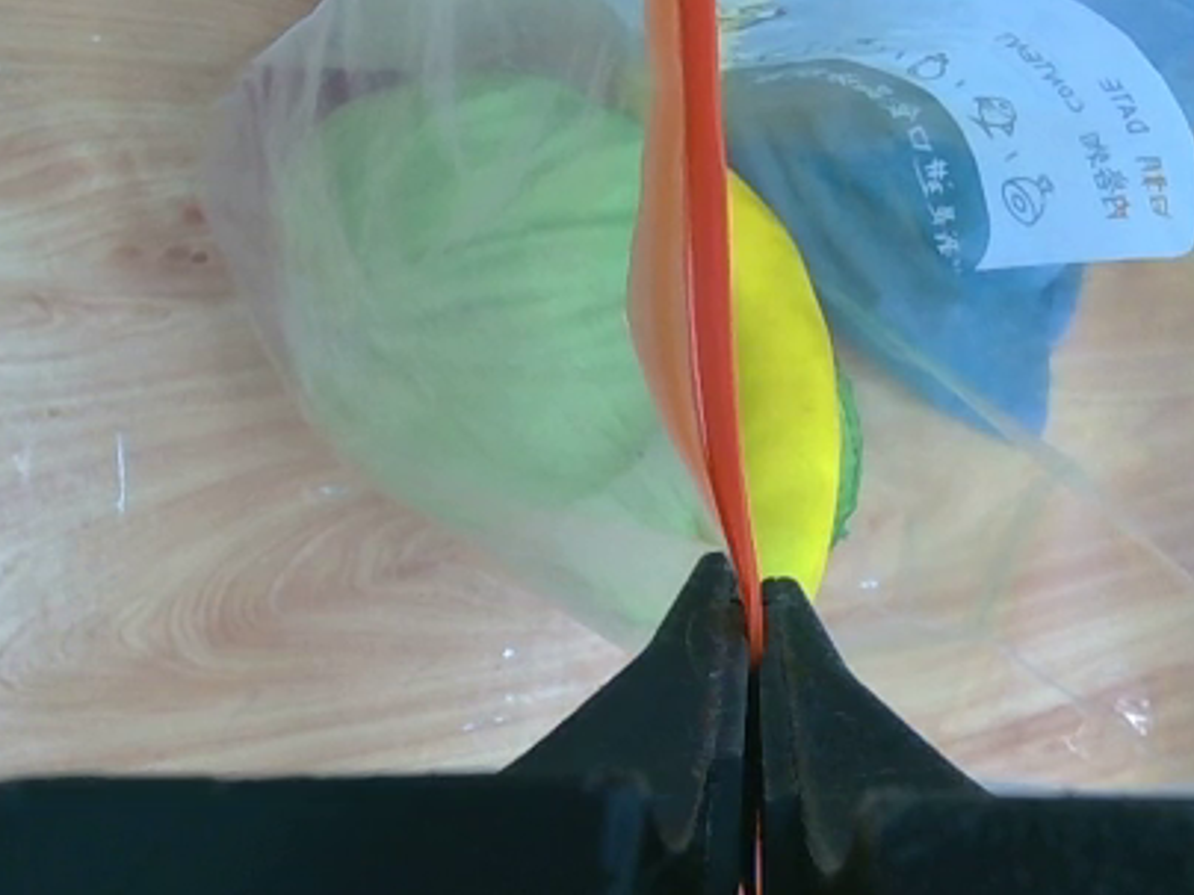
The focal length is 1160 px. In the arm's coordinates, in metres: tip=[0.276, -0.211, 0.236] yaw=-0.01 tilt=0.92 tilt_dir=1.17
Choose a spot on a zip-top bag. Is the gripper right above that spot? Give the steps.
Zip-top bag: at (441, 264)
Spot straight below the gripper: (544, 516)
Gap right in the image ≈ -0.022 m
Gap up in the image ≈ 0.049 m
Image right, in the arm's axes = (cos(yaw), sin(yaw)) = (cos(-0.01), sin(-0.01)) = (1.000, -0.010)
Image up, in the arm's axes = (-sin(yaw), cos(yaw)) = (0.010, 1.000)
Move = gap right · image right + gap up · image up = -0.022 · (1.000, -0.010) + 0.049 · (0.010, 1.000) = (-0.022, 0.049) m
Goal = tip + move = (0.276, -0.211) + (-0.022, 0.049) = (0.254, -0.162) m
Distance to move = √((-0.022)² + 0.049²) = 0.054 m
Lined up (within 0.02 m)? 0.054 ≥ 0.02, so no
